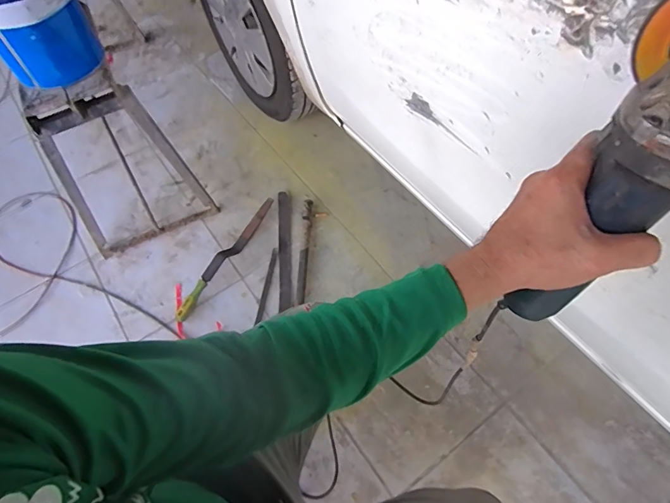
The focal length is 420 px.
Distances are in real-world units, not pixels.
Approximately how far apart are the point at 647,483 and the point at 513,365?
307 mm

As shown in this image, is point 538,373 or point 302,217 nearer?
point 538,373

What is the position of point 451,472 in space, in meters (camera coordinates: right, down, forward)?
(0.229, 0.435, 0.818)

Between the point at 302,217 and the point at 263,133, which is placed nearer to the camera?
the point at 302,217

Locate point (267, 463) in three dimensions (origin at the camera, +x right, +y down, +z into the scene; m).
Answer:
(-0.088, 0.276, 0.542)

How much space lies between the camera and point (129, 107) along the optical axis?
88.5cm

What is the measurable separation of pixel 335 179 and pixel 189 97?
2.336 ft

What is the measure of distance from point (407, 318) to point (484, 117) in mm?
328

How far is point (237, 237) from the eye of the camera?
1.150m

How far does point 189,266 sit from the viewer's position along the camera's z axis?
3.687 ft

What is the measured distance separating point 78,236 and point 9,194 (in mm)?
327

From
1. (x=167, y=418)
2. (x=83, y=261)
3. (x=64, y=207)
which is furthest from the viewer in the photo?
(x=64, y=207)

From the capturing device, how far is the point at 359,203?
3.890 ft

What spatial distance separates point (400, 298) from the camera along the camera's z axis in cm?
34.2

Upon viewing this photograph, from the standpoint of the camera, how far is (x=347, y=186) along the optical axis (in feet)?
4.026

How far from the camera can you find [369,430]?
2.877 ft

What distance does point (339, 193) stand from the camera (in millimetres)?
1214

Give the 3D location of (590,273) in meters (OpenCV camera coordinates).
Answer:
(0.182, 0.016, 0.297)

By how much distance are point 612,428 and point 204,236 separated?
1.080 m

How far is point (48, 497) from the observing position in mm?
203

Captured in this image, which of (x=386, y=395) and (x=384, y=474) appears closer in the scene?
(x=384, y=474)

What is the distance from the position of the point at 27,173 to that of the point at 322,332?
1.456 metres

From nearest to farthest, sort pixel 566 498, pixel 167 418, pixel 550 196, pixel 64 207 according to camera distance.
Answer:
pixel 167 418
pixel 550 196
pixel 566 498
pixel 64 207
